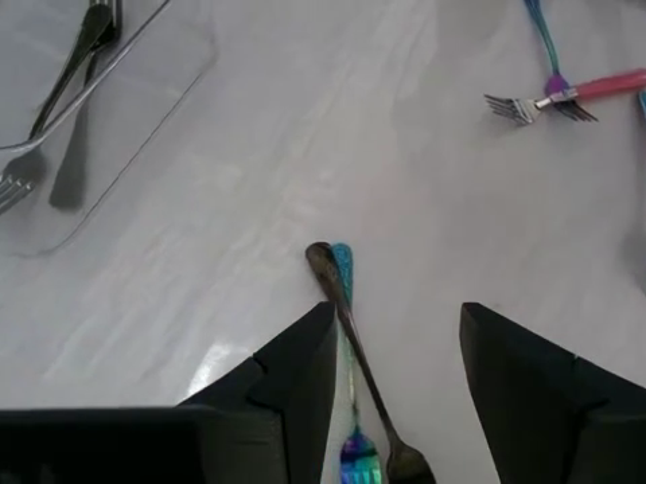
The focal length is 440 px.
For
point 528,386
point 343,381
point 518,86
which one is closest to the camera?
point 528,386

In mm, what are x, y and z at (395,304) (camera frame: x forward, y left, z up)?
(310, -52, -45)

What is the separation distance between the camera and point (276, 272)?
323 millimetres

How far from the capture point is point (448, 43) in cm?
40.8

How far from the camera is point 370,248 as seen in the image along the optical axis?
32.8 centimetres

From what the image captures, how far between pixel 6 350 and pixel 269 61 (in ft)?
0.987

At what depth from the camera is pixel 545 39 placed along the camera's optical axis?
410mm

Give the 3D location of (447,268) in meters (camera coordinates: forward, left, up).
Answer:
(0.320, -0.094, -0.020)

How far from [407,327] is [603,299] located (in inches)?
6.01

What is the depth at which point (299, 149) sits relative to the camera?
1.186ft

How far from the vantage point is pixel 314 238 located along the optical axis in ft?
1.090

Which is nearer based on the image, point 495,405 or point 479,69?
point 495,405

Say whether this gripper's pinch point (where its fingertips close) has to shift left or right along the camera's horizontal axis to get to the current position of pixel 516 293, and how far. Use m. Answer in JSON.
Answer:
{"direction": "right", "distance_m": 0.124}

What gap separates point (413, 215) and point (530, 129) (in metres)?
0.140

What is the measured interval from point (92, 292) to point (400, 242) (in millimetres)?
226

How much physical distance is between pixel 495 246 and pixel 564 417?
0.286m

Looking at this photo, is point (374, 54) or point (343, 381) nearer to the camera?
point (343, 381)

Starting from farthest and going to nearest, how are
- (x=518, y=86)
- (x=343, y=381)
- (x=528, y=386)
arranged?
(x=518, y=86) > (x=343, y=381) > (x=528, y=386)

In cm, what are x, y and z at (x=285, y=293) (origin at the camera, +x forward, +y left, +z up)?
(31.7, 2.6, -3.7)

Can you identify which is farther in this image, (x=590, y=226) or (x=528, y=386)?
(x=590, y=226)

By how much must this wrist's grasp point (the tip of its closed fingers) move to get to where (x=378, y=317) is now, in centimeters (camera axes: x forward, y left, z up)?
(19.9, -2.1, -3.4)

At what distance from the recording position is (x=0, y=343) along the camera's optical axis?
30.8cm

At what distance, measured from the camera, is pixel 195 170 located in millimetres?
356

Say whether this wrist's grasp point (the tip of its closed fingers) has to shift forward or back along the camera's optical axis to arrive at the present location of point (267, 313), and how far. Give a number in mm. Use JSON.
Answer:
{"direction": "forward", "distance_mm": 204}

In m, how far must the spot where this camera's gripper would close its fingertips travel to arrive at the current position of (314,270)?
0.209

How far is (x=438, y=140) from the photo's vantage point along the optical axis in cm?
36.3

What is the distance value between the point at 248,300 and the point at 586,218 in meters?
0.274
